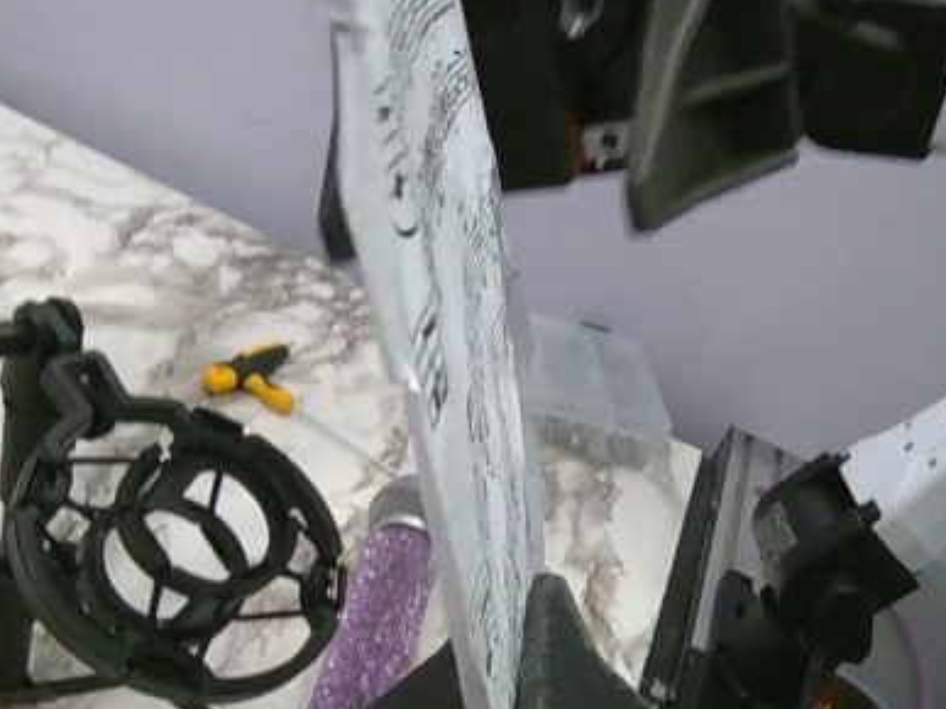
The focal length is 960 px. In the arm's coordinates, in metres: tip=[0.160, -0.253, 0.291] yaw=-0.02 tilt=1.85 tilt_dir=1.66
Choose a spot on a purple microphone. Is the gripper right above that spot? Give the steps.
Purple microphone: pixel (372, 646)
Where the gripper would land: below the image
Offset right in the image ≈ -0.004 m
Offset up in the image ≈ 0.222 m
Image right, in the arm's axes = (cos(yaw), sin(yaw)) = (cos(-0.02), sin(-0.02)) = (1.000, -0.020)
Image up, in the arm's axes = (-sin(yaw), cos(yaw)) = (0.020, 1.000)
Move = offset right * image right + offset up * image up = -0.004 * (1.000, -0.020) + 0.222 * (0.020, 1.000) = (0.000, 0.222) m
Target = tip + move = (0.160, -0.253) + (0.000, 0.222) = (0.160, -0.031) m
Distance to move = sqrt(0.000^2 + 0.222^2) = 0.222 m
Lined up (within 0.02 m)? 0.222 >= 0.02, so no
